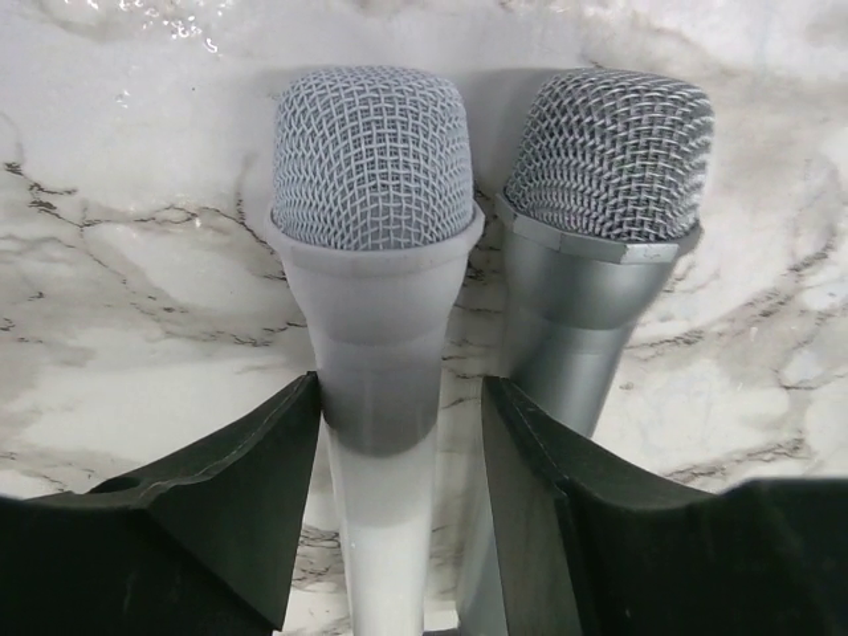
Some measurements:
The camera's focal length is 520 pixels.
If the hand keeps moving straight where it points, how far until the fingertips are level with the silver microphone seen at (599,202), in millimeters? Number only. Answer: 8
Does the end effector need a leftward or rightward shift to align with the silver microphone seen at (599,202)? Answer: right
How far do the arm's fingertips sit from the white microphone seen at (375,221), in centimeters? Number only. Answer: 6
